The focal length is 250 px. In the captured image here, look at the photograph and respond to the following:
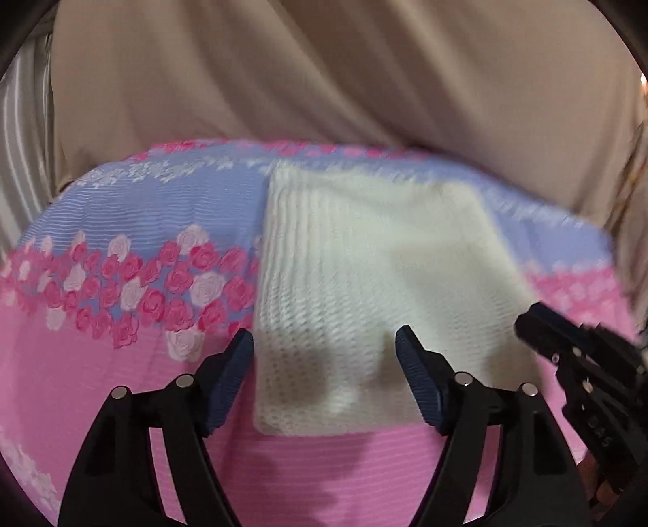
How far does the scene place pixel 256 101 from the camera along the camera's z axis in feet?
1.059

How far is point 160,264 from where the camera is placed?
0.697 feet

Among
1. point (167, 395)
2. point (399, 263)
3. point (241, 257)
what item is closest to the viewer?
point (167, 395)

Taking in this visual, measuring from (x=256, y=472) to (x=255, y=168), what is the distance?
1.049ft

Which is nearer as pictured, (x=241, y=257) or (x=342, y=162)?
(x=241, y=257)

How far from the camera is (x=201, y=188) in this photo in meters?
0.268

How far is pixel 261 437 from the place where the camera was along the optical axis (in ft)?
0.449

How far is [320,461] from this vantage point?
13.1 centimetres

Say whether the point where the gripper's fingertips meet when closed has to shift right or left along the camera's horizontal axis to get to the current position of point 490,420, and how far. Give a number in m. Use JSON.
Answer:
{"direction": "right", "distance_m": 0.058}

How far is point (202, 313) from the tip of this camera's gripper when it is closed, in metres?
0.117

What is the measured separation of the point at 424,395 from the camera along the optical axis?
0.080 m

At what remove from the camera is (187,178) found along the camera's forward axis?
0.274 metres

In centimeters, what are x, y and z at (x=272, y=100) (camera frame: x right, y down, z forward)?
(-7.7, -26.1, 32.3)

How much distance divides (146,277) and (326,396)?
20.1cm

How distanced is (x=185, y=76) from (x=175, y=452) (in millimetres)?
436

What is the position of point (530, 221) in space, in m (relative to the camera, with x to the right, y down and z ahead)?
(0.400, -0.088, 0.347)

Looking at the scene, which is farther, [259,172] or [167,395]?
[259,172]

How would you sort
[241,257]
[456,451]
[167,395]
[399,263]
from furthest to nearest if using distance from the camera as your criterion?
[241,257], [399,263], [167,395], [456,451]

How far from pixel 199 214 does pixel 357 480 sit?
0.288m

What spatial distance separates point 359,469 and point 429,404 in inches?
4.15

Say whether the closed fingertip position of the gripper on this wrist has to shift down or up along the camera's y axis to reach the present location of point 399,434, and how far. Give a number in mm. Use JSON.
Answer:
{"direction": "down", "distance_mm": 87}

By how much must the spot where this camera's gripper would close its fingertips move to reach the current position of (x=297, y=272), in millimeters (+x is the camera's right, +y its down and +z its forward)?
(-16, -32, 43)

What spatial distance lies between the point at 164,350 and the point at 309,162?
28.4 centimetres

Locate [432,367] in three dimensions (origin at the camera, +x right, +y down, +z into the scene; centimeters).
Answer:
(4.2, 3.8, 8.4)

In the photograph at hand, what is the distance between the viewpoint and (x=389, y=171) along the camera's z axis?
328mm

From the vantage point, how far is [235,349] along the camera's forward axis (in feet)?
0.317

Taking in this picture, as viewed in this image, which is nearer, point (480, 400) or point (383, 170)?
point (480, 400)
